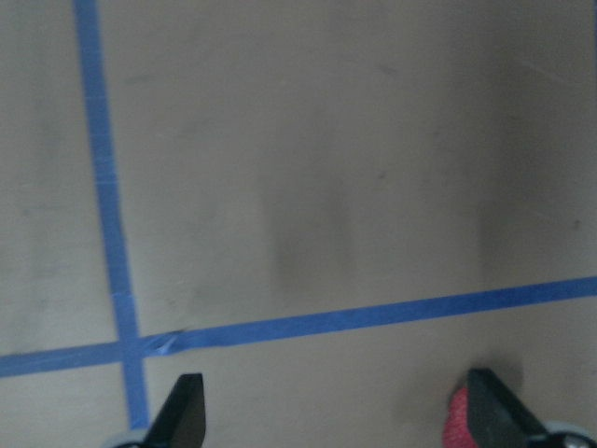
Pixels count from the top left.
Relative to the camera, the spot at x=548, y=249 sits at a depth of 213 mm.
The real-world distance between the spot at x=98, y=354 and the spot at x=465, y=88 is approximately 210 mm.
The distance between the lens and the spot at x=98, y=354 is 199 mm.
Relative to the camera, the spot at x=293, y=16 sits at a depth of 192 mm.
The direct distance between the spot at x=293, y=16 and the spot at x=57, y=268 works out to 154 mm.
